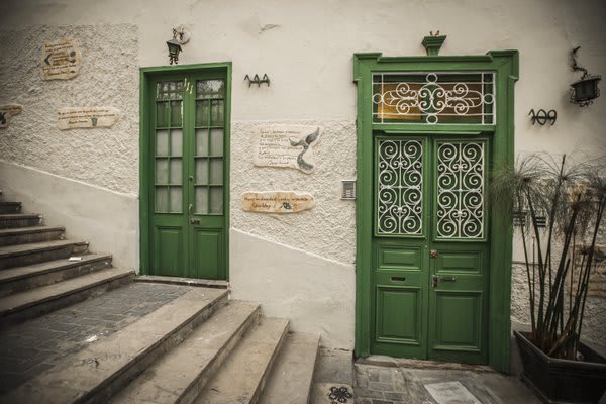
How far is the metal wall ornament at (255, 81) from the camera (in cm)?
378.7
